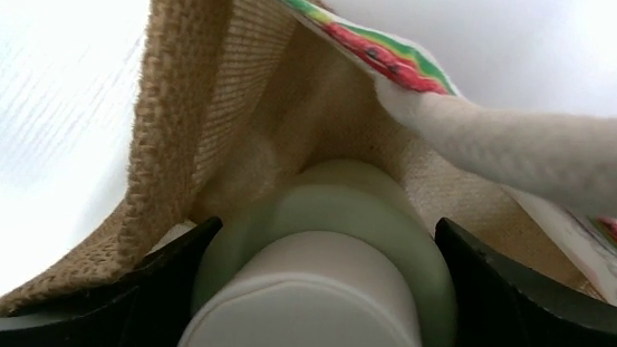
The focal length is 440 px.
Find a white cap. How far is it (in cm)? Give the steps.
Location: (308, 344)
Endpoints: (185, 330), (418, 330)
Size in the image = 418 − 185 = 233 px
Actual size ≈ 4.3 cm
Depth = focal length × actual size / size in the image = 440 × 4.3 / 233 = 8.1 cm
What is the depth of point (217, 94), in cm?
9.4
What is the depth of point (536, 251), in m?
0.23
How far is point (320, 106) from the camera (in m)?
0.22
